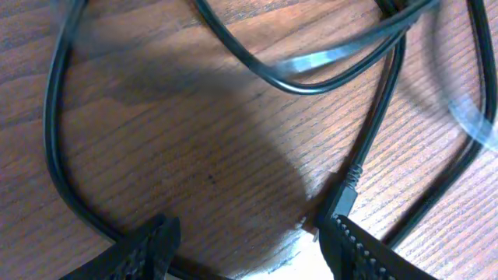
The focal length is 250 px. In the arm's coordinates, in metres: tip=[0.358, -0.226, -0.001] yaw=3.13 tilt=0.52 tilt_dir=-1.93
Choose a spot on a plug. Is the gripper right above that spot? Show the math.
Plug: at (341, 194)
Going straight down, the gripper lands at: (244, 223)
Gap right in the image ≈ 0.041 m
Gap up in the image ≈ 0.011 m
Image right, in the arm's axes = (cos(yaw), sin(yaw)) = (cos(3.13), sin(3.13)) = (-1.000, 0.012)
Image up, in the arm's axes = (-sin(yaw), cos(yaw)) = (-0.012, -1.000)
Move = gap right × image right + gap up × image up = 0.041 × (-1.000, 0.012) + 0.011 × (-0.012, -1.000) = (-0.041, -0.011) m
New position = tip + move = (0.358, -0.226) + (-0.041, -0.011) = (0.317, -0.237) m
Distance to move = √((-0.041)² + (-0.011)²) = 0.042 m
Lined up (within 0.02 m)? 0.042 ≥ 0.02, so no
